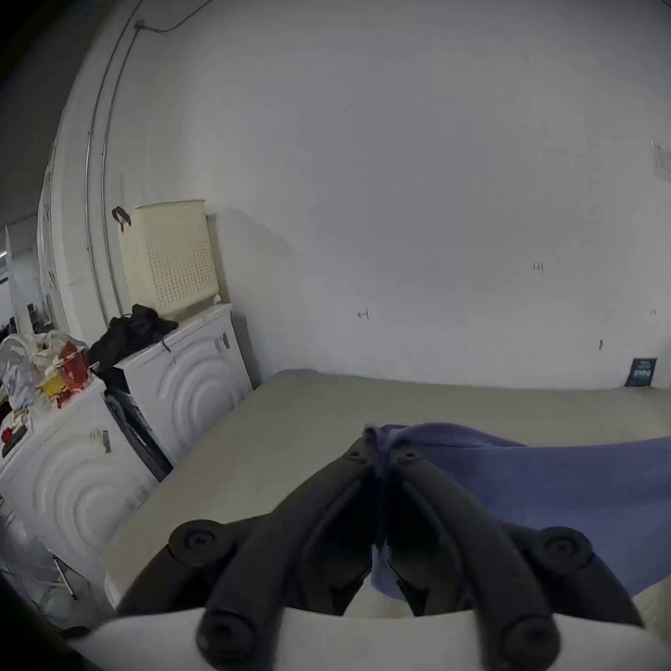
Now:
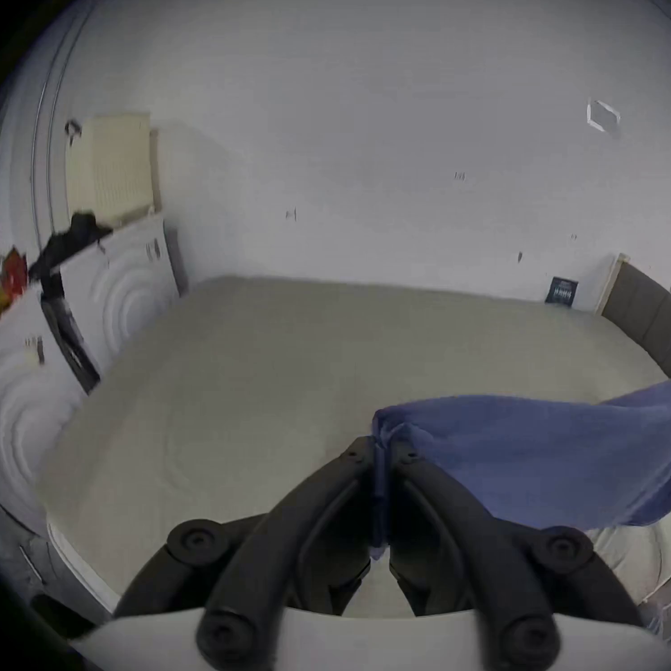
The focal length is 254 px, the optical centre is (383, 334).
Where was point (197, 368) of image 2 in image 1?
[273, 489]
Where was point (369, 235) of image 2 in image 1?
[446, 338]
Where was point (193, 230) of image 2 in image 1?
[262, 323]
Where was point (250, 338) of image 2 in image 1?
[327, 460]
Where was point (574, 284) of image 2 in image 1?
[653, 362]
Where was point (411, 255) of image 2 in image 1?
[490, 356]
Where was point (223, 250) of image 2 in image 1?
[294, 346]
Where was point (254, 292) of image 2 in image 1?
[328, 397]
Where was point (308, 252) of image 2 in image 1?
[382, 354]
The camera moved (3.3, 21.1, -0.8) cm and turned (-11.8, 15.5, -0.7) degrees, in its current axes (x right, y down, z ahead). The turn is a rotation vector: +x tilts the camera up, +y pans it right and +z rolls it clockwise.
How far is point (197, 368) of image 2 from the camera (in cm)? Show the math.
In image 1: (273, 489)
Lens distortion: too large to triangulate
Depth: about 54.2 cm
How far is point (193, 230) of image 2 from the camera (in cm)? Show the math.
In image 1: (262, 323)
Lens distortion: too large to triangulate
Depth: about 90.0 cm
